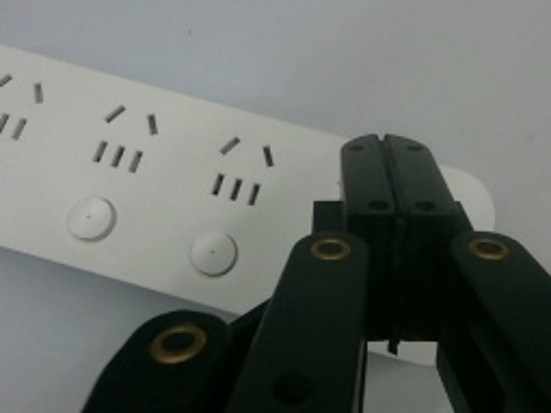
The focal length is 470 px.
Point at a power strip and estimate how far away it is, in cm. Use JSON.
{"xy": [98, 171], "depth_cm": 16.1}
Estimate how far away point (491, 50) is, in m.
0.215
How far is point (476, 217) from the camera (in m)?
0.163
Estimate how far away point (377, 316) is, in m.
0.089
